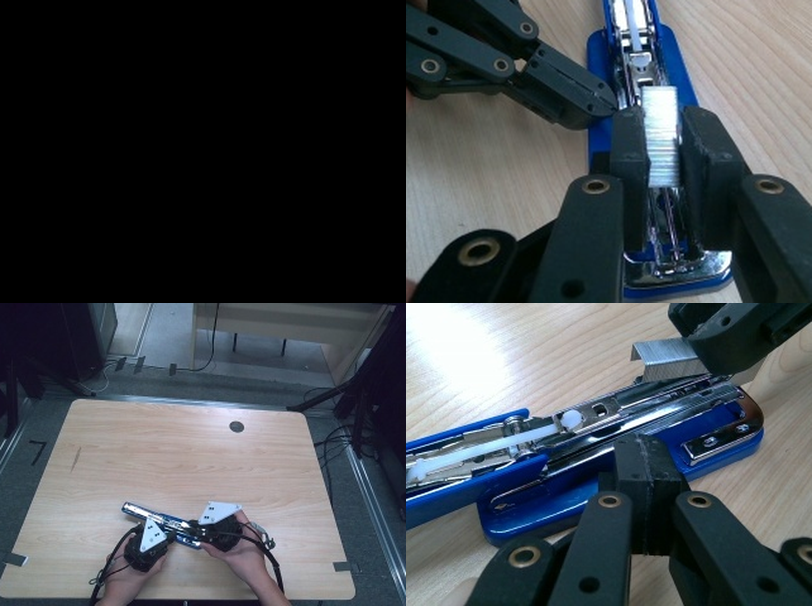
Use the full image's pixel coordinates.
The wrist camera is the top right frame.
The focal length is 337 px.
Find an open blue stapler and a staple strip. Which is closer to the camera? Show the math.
Open blue stapler: pixel (636, 72), depth ≈ 14.5 cm
Staple strip: pixel (662, 136), depth ≈ 9.5 cm
Depths: 9.5 < 14.5
Closer: staple strip
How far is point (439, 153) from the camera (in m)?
0.162
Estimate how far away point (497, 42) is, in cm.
13.1
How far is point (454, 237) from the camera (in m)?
0.143
